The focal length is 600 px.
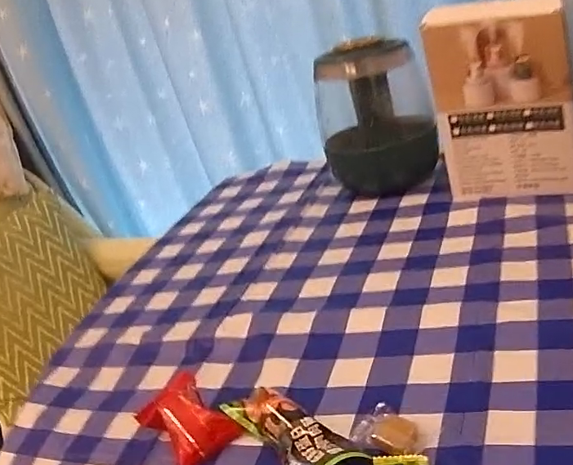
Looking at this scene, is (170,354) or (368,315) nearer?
(368,315)

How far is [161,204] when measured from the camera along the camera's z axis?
1.411 metres

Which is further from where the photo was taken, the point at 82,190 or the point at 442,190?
the point at 82,190

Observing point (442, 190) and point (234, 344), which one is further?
point (442, 190)

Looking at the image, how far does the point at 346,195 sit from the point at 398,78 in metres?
0.147

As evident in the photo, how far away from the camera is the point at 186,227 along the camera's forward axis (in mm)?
770

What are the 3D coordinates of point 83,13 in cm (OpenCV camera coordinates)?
(-44.7, -49.0, 122.8)

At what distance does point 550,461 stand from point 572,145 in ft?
1.129

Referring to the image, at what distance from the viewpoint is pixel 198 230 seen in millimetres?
743

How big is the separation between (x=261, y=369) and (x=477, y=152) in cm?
30.1

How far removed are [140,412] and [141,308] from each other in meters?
0.201

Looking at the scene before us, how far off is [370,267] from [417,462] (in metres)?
0.241

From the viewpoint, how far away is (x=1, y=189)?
133.6cm

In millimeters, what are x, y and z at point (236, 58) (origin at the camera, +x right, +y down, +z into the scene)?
(-96, -320, 1089)

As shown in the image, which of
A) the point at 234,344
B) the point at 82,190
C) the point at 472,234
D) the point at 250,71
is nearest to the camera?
the point at 234,344

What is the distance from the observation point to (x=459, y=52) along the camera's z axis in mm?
538

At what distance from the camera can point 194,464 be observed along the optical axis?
0.366 meters

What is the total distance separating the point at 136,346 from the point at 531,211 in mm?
379

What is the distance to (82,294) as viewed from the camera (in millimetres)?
1294

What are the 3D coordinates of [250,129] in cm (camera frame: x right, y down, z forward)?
(-7.1, -19.6, 115.3)

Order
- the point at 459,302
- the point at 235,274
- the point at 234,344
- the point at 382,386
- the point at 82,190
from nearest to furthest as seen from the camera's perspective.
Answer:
1. the point at 382,386
2. the point at 459,302
3. the point at 234,344
4. the point at 235,274
5. the point at 82,190

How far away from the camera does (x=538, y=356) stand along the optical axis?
1.182ft

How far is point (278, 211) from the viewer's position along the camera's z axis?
72.1 cm
